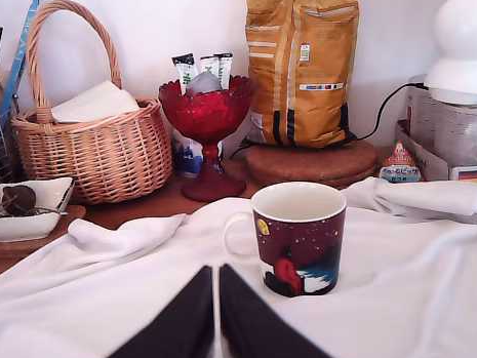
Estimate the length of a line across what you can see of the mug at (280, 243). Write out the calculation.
True span: about 10.2 cm
Endpoints: (275, 291), (288, 182)
Span in the image = sqrt((288 - 275)^2 + (291 - 182)^2) = 110 px
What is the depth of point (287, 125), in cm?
66.9
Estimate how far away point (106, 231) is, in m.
0.489
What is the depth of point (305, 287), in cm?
40.5
